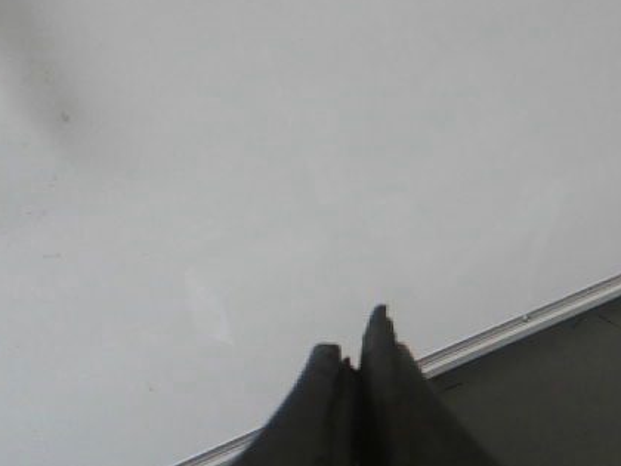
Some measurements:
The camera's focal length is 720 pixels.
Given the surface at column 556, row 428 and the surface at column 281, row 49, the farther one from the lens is the surface at column 556, row 428.
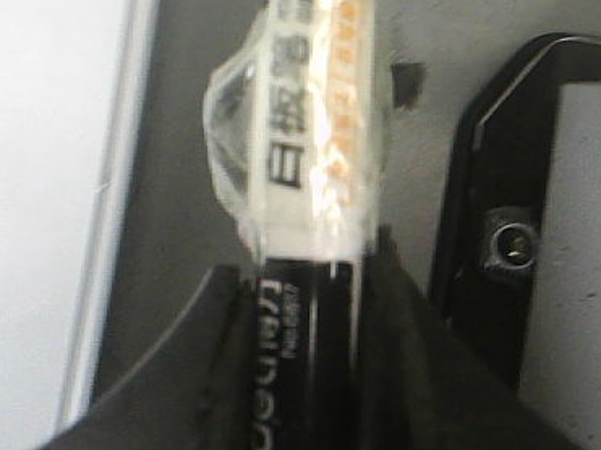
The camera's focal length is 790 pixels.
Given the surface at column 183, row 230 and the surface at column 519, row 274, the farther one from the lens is the surface at column 183, row 230.
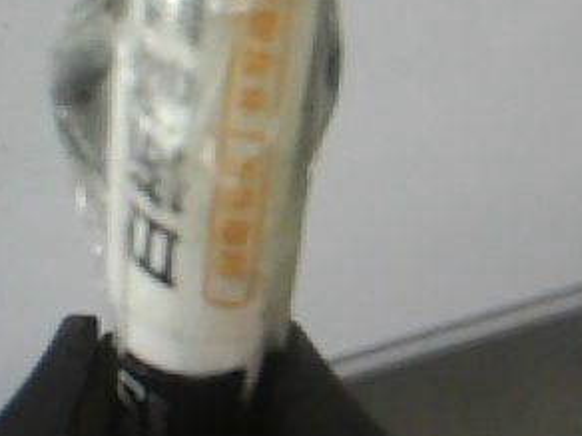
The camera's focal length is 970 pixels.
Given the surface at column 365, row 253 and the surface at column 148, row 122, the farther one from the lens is the surface at column 365, row 253.
